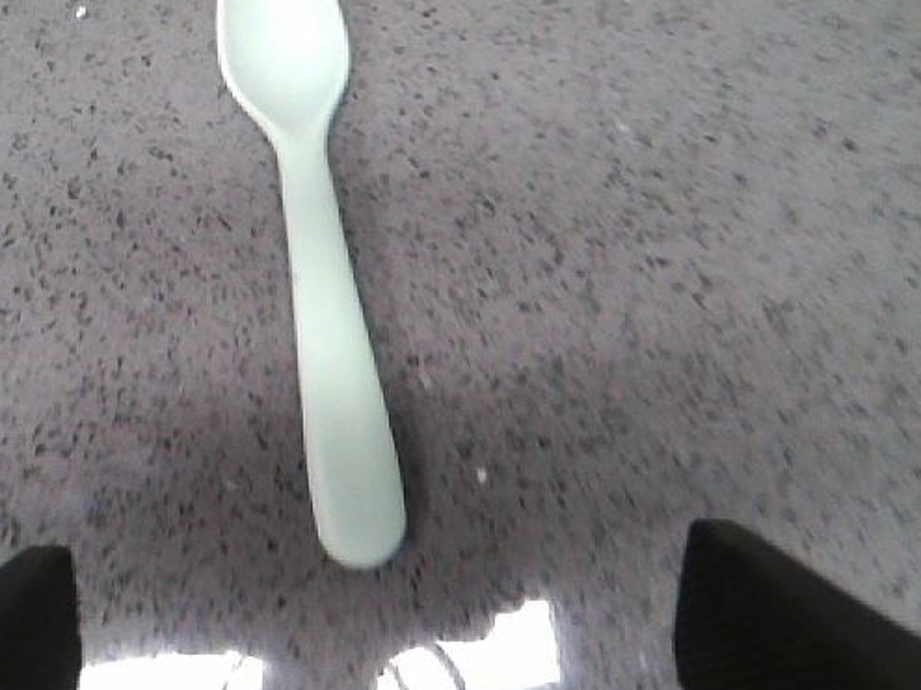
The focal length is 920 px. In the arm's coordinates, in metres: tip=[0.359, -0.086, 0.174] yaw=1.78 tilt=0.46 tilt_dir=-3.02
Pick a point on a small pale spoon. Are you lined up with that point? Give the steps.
Small pale spoon: pixel (280, 25)
Spot straight below the gripper: (349, 519)
Offset right in the image: about -0.019 m
Offset up in the image: about 0.126 m
Image right, in the arm's axes = (cos(yaw), sin(yaw)) = (cos(1.78), sin(1.78)) = (-0.208, 0.978)
Image up, in the arm's axes = (-sin(yaw), cos(yaw)) = (-0.978, -0.208)
Move = offset right * image right + offset up * image up = -0.019 * (-0.208, 0.978) + 0.126 * (-0.978, -0.208) = (-0.119, -0.045) m
Goal = tip + move = (0.359, -0.086) + (-0.119, -0.045) = (0.240, -0.131) m
Length of the move = sqrt((-0.119)^2 + (-0.045)^2) = 0.127 m
Lined up (within 0.02 m)? 0.127 >= 0.02, so no
